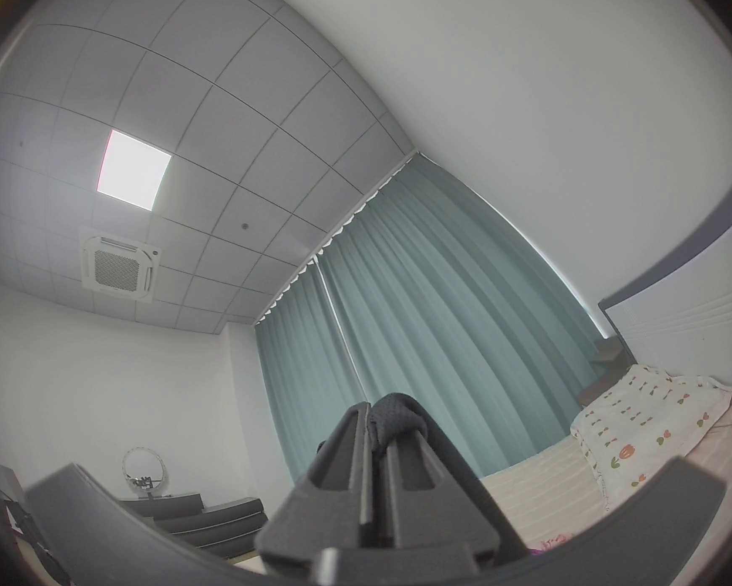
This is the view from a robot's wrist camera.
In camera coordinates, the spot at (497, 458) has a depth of 106.0 cm.
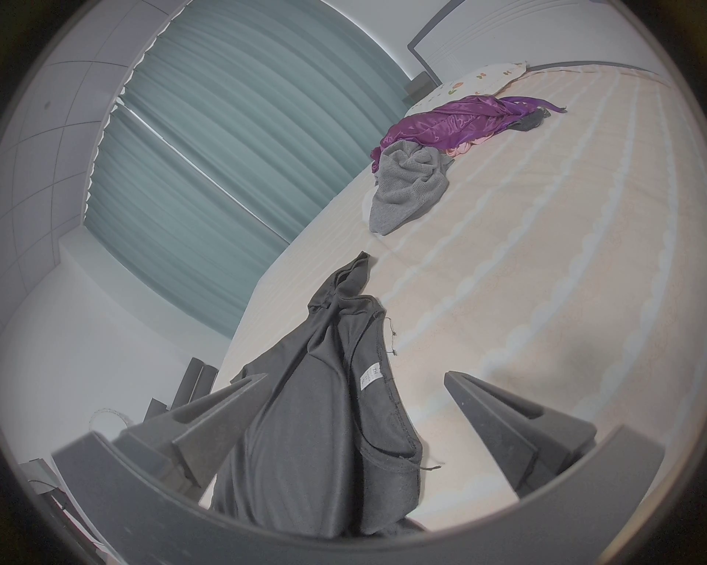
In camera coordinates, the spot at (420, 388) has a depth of 15.9 cm.
